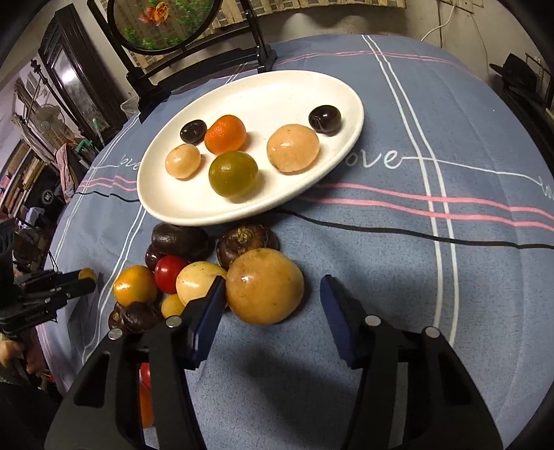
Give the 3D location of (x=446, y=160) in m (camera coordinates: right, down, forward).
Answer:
(0.149, -0.057, 0.133)

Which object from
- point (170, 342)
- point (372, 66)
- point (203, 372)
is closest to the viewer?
point (170, 342)

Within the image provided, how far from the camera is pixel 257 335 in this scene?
0.122 m

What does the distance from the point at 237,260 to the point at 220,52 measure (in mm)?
1227

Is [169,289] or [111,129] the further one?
[111,129]

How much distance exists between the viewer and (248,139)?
0.719ft

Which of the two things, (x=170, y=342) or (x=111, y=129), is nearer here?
(x=170, y=342)

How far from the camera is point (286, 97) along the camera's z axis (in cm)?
24.1

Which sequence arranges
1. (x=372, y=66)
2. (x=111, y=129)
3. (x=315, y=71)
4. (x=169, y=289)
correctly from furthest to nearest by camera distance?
(x=111, y=129), (x=315, y=71), (x=372, y=66), (x=169, y=289)

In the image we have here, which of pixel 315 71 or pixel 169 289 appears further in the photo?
pixel 315 71

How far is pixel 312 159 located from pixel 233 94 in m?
0.200

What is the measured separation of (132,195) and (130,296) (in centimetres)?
18.4

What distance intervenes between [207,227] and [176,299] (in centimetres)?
6.7

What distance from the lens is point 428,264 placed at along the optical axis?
0.353ft

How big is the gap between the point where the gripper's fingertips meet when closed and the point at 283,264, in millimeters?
24

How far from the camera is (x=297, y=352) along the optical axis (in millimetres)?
109

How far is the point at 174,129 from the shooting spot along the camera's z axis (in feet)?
0.844

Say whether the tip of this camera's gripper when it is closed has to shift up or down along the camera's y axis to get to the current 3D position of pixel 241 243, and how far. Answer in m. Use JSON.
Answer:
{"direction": "up", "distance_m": 0.025}

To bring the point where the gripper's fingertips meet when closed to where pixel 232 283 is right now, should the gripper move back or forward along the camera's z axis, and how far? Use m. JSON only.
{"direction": "back", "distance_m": 0.021}

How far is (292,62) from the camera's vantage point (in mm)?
322

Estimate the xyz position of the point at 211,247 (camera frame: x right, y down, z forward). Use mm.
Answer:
(-51, 17, 167)

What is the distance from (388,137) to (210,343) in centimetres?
20.9

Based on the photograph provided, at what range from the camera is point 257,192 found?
6.88 inches

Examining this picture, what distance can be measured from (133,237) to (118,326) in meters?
0.113

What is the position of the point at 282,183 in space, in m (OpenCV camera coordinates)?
(0.006, -0.035, 0.173)

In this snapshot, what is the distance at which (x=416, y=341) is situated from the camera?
61 mm

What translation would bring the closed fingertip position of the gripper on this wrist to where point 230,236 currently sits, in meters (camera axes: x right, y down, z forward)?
(-0.032, -0.029, 0.016)
